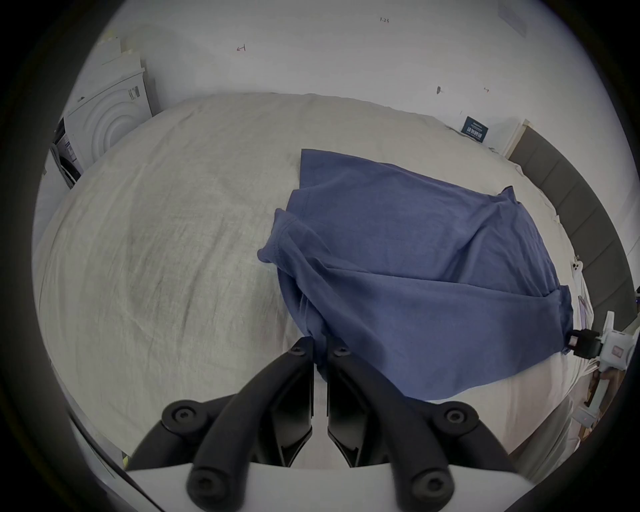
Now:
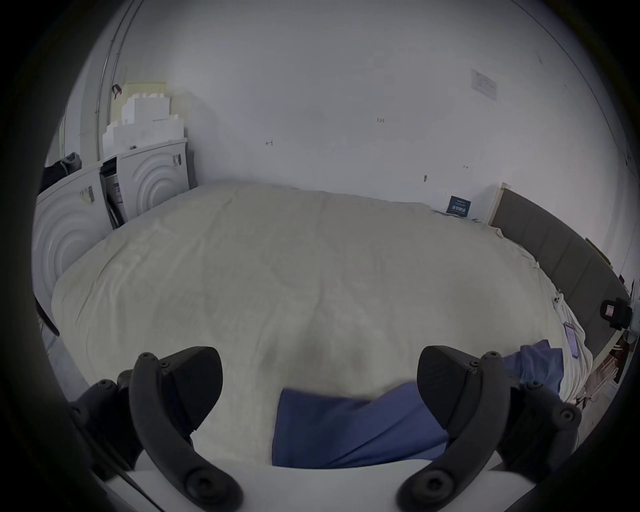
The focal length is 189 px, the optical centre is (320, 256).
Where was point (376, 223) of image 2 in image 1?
[381, 124]
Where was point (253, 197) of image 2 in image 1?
[219, 105]
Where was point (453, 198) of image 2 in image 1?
[469, 119]
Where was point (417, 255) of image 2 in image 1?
[439, 168]
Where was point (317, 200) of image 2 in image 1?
[301, 100]
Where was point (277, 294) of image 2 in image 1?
[223, 219]
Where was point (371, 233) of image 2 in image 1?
[375, 133]
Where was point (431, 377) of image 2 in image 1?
on the gripper
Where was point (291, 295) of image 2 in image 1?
[245, 217]
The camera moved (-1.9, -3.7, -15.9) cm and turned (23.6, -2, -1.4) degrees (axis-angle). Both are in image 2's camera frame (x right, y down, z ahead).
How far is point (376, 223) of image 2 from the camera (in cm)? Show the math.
In image 1: (381, 124)
Lens distortion: too large to triangulate
Depth by eye ~ 69.6 cm
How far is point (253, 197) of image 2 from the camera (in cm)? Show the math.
In image 1: (219, 105)
Lens distortion: too large to triangulate
Depth by eye ~ 83.0 cm
